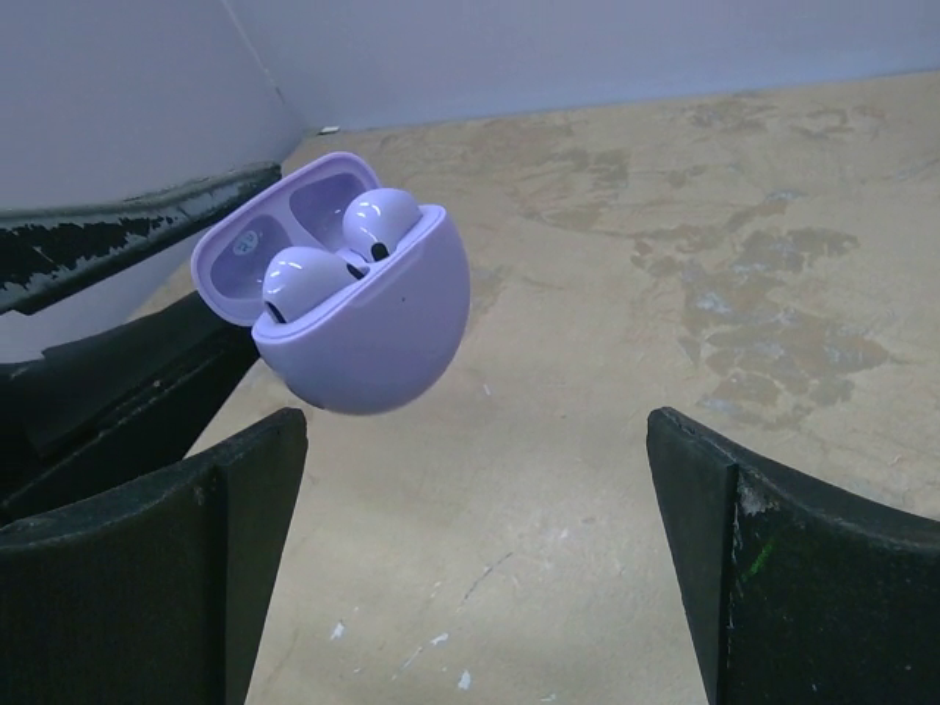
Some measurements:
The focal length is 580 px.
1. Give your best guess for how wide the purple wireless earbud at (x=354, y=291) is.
5.1 centimetres.
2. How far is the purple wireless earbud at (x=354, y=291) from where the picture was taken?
10.5 centimetres.
